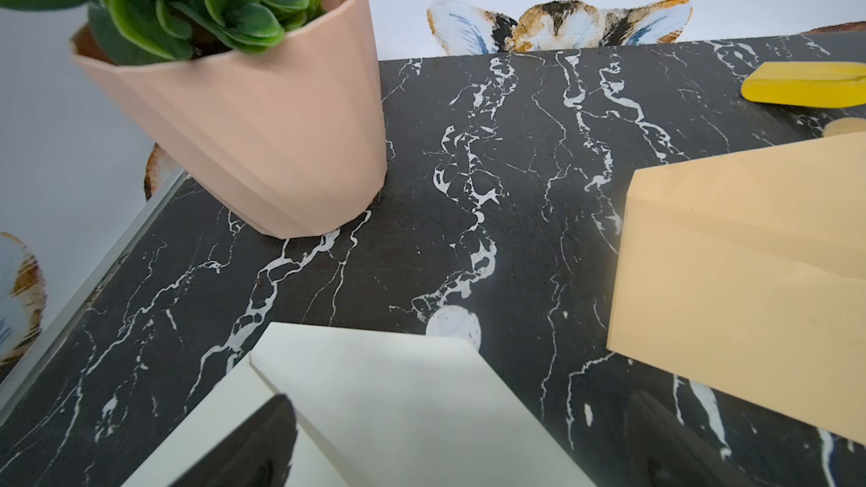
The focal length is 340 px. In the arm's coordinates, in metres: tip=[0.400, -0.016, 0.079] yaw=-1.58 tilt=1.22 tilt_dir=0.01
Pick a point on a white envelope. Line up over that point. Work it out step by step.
White envelope: at (423, 450)
Going straight down, the gripper lands at: (470, 463)
Gap right in the picture ≈ -0.020 m
Gap up in the picture ≈ 0.005 m
Picture right, in the arm's axes = (cos(yaw), sin(yaw)) = (cos(-1.58), sin(-1.58)) = (-0.009, -1.000)
Picture up, in the arm's axes = (-sin(yaw), cos(yaw)) = (1.000, -0.009)
Move = gap right × picture right + gap up × picture up = -0.020 × (-0.009, -1.000) + 0.005 × (1.000, -0.009) = (0.005, 0.020) m
New position = tip + move = (0.400, -0.016) + (0.005, 0.020) = (0.405, 0.004) m
Distance to move = √(0.005² + 0.020²) = 0.021 m
Lined up to begin with (within 0.02 m)? 0.021 ≥ 0.02, so no
